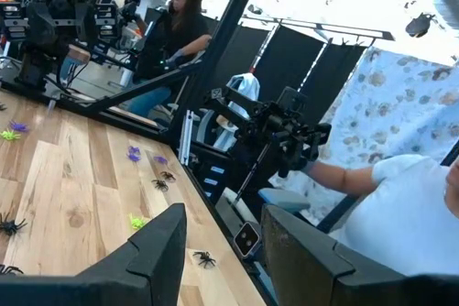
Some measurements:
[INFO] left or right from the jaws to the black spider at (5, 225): left
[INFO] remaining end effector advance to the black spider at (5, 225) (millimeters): 176
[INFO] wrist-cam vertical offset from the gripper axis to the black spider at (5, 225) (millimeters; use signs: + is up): -110
